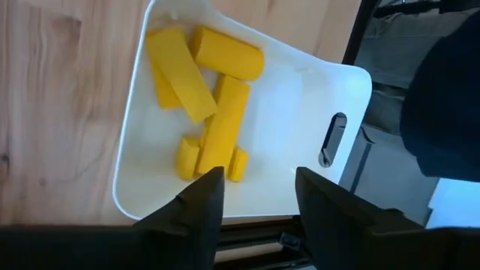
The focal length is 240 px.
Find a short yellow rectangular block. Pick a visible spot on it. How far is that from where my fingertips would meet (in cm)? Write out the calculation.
Where the fingertips would meet: at (264, 179), depth ~ 11.0 cm
Short yellow rectangular block: at (189, 147), depth ~ 21.2 cm
Ahead = object depth - fingertip depth = 21.2 - 11.0 = 10.2 cm
Right of the fingertips ~ -5.6 cm
Down from the fingertips ~ -1.0 cm
Total distance = sqrt(ahead**2 + right**2 + down**2) = sqrt(10.2**2 + (-5.6)**2 + (-1.0)**2) = 11.7 cm
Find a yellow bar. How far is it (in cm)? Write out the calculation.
Position in the image: (232, 89)
Edges: (205, 122), (239, 131)
Apparent size = sqrt((239 - 205)**2 + (131 - 122)**2) = 35 px
Actual size ~ 3.2 cm
Depth = focal length * actual size / apparent size = 240 * 3.2 / 35 = 21.9 cm
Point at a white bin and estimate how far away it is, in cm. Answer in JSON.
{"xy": [307, 88], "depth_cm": 26.9}
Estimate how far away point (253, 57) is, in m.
0.208
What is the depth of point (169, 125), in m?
0.222
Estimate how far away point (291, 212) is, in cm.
22.0
